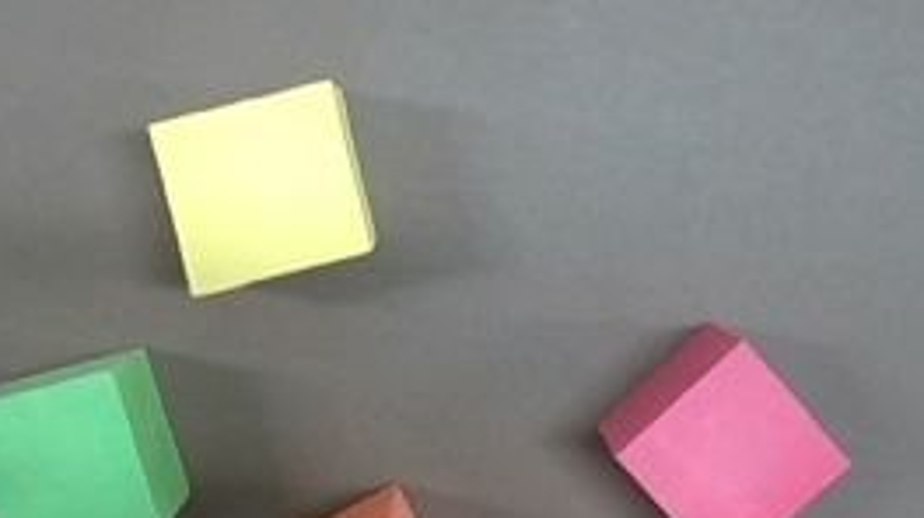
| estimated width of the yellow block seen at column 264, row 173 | 6.4 cm. |
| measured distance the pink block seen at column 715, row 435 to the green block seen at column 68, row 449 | 22.3 cm. |
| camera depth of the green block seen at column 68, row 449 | 46.7 cm. |
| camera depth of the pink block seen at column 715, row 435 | 46.8 cm. |
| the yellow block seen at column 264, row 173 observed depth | 45.7 cm. |
